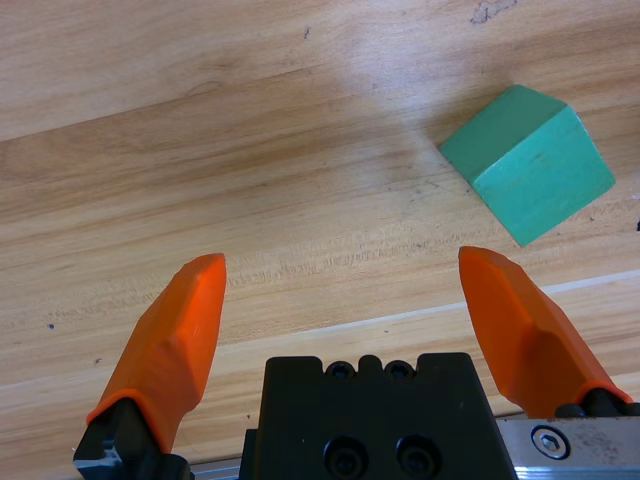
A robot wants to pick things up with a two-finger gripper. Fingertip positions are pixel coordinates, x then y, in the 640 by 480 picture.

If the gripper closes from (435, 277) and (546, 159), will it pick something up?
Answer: No

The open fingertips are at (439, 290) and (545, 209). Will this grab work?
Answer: No

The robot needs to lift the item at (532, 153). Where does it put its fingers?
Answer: [[447, 204], [575, 103]]

